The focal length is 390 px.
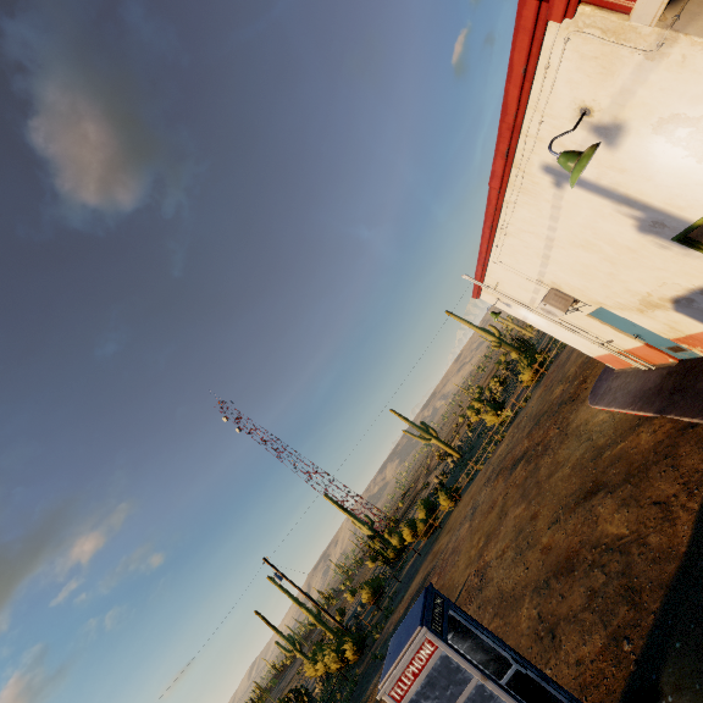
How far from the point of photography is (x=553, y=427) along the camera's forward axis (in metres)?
15.1

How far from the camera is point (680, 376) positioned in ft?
28.2

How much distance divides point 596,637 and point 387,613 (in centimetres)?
2100

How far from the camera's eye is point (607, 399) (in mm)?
11729

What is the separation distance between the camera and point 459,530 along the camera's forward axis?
20.0 meters

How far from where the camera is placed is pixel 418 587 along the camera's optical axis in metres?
21.2

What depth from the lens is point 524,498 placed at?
13.2 metres

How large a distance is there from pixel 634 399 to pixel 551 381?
1216 cm

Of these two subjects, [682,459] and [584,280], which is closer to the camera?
[682,459]

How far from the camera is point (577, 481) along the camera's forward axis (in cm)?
1013

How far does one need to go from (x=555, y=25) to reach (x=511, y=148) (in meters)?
1.79

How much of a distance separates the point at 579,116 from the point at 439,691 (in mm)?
6372

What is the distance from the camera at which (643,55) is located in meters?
3.30

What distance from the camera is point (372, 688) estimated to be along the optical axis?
1655cm

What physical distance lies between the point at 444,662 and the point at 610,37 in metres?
6.16

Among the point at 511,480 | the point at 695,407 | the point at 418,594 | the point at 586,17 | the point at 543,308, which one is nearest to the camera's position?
the point at 586,17

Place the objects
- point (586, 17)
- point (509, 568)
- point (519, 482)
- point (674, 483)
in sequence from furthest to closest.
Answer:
point (519, 482) > point (509, 568) > point (674, 483) > point (586, 17)

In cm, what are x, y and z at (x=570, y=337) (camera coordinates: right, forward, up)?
(671, 1208, 41)

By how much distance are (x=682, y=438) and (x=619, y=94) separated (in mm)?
6350

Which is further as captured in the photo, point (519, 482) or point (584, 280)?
point (519, 482)

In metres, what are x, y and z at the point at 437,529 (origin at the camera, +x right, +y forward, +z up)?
(6.26, 28.10, -12.90)

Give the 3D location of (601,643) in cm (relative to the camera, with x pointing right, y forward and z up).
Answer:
(378, 586, -442)
